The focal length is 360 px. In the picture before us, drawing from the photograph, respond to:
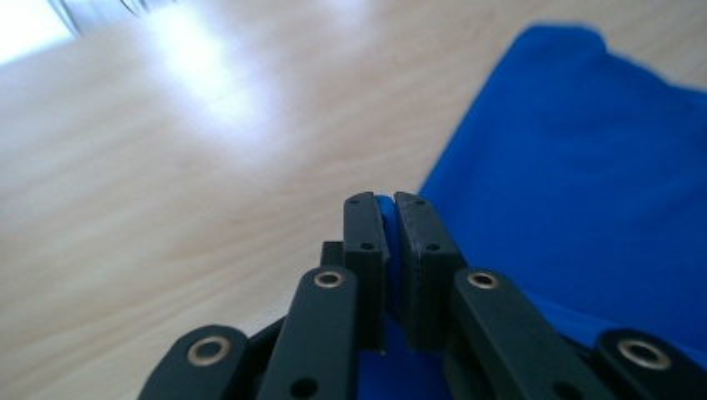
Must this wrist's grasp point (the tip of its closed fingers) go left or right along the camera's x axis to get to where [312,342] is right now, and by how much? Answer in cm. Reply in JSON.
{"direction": "left", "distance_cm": 1.7}

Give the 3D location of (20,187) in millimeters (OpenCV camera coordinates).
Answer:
(-185, -7, 200)

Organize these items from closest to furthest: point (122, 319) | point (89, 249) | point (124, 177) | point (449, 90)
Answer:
point (122, 319), point (89, 249), point (124, 177), point (449, 90)

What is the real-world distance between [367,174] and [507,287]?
124mm

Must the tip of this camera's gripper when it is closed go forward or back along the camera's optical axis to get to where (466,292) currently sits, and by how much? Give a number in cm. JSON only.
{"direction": "back", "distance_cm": 4.4}

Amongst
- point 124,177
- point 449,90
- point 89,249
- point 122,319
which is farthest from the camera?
point 449,90

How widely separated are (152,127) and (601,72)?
277mm

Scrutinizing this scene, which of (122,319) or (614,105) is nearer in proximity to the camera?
(122,319)

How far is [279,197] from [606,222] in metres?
0.153

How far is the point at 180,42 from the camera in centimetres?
28.7

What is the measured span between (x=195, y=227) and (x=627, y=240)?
19.4cm

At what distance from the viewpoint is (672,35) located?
0.244 meters

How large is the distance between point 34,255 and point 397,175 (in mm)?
180

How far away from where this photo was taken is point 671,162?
176mm

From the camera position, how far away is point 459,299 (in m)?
0.069

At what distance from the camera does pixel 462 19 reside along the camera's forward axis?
0.909 ft

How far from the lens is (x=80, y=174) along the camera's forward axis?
203 millimetres

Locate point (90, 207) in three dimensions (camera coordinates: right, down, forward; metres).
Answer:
(-0.136, 0.004, 0.187)

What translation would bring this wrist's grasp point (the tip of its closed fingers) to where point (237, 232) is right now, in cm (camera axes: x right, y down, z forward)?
(-6.5, 0.9, 5.8)

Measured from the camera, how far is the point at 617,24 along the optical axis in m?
0.257

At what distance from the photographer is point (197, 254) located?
16.5 centimetres

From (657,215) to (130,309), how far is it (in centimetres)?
23.3

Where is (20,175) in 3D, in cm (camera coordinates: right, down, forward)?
(-19.0, -1.3, 20.5)

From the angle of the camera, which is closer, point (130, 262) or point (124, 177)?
point (130, 262)

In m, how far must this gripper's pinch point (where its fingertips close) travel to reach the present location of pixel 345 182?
0.076

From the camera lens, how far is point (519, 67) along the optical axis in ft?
0.746

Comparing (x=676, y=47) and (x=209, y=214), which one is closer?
(x=209, y=214)
